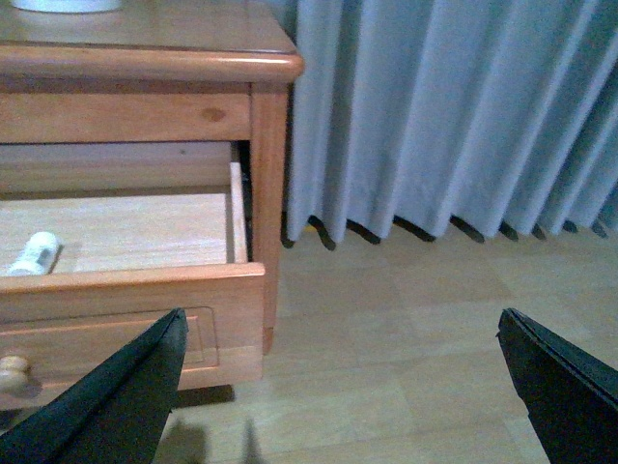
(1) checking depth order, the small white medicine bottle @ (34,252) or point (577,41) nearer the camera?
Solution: the small white medicine bottle @ (34,252)
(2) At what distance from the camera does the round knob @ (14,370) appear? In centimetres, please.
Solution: That's 28.1 cm.
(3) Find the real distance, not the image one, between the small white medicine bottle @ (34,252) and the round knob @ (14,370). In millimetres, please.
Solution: Straight line: 144 mm.
